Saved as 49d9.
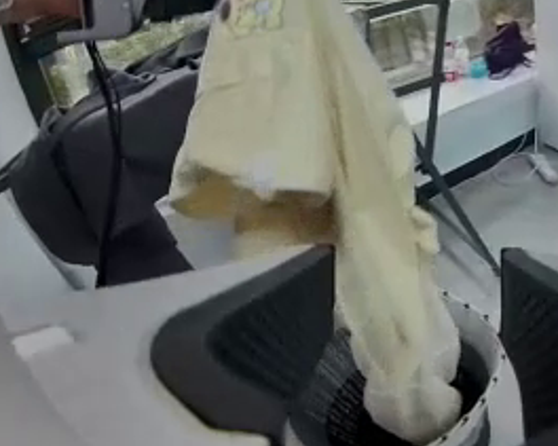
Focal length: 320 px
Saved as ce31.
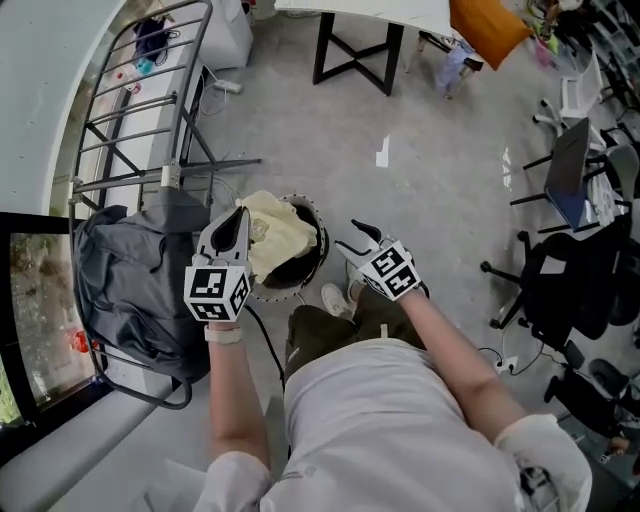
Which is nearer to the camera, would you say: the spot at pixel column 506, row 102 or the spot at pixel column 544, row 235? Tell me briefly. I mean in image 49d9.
The nearer one is the spot at pixel column 544, row 235.
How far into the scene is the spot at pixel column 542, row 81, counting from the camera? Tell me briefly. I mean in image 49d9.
Close to 930 mm.
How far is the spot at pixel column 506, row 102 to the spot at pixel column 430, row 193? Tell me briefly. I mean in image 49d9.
roughly 515 mm
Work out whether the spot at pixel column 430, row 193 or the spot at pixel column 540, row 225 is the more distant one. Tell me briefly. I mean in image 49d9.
That would be the spot at pixel column 430, row 193.
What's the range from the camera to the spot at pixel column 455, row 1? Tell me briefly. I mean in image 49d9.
I'd estimate 1058 mm.
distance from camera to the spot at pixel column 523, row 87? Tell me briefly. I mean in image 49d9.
About 982 mm.
